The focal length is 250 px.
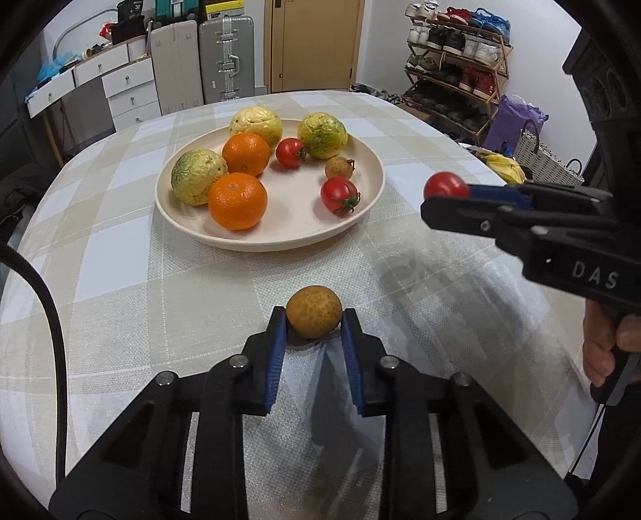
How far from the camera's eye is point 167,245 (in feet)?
0.529

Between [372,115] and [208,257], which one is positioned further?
[372,115]

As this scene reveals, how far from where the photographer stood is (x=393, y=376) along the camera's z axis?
0.070m

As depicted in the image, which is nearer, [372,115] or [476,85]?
[372,115]

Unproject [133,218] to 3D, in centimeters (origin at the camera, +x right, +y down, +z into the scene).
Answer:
(-16.3, -2.9, 17.7)

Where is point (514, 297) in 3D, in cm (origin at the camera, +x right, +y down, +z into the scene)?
(16.4, 3.8, 15.0)

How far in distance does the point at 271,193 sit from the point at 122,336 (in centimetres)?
15.9

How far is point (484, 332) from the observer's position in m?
0.131

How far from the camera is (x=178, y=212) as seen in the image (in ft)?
0.562

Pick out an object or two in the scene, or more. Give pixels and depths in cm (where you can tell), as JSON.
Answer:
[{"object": "small brown longan", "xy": [313, 311], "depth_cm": 10.8}, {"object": "cream plate", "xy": [289, 236]}, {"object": "counter", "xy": [120, 280], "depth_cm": 13.7}]

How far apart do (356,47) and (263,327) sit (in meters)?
2.638

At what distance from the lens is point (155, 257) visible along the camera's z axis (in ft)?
0.503

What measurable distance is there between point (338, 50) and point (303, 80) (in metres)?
0.471

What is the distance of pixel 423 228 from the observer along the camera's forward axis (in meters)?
0.191

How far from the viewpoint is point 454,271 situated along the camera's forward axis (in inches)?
6.43

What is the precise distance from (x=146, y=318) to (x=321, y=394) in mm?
113

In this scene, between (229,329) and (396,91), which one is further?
(396,91)

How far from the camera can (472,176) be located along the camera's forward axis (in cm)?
26.8
